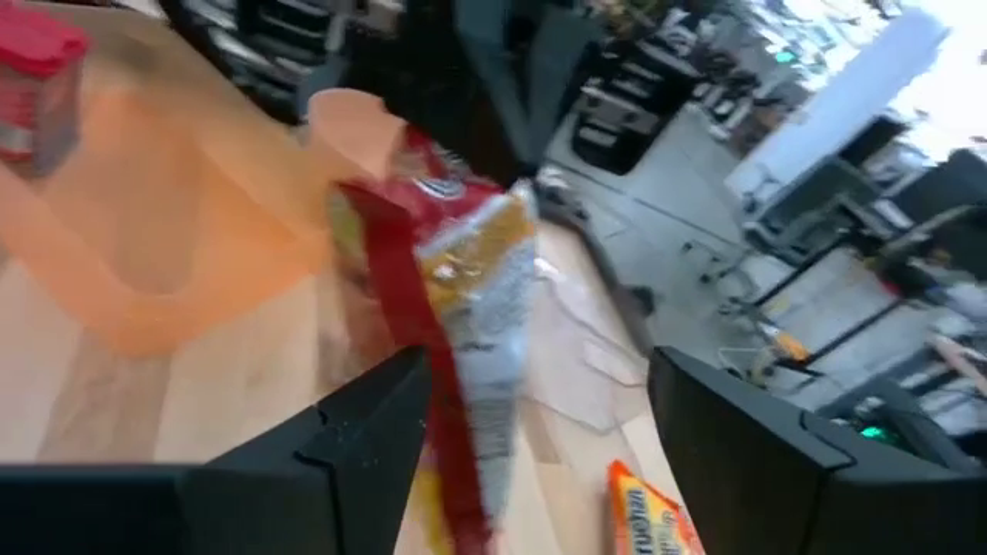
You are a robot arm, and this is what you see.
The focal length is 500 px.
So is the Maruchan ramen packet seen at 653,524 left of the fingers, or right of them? Right, as far as I can tell.
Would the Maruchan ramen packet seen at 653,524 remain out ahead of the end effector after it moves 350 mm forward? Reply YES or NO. NO
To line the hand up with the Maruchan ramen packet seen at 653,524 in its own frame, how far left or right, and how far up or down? Shift 111 mm right and 251 mm down.
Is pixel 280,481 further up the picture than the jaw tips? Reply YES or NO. NO.
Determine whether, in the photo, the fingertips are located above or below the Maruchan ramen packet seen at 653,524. In the photo, the fingertips are above the Maruchan ramen packet seen at 653,524.
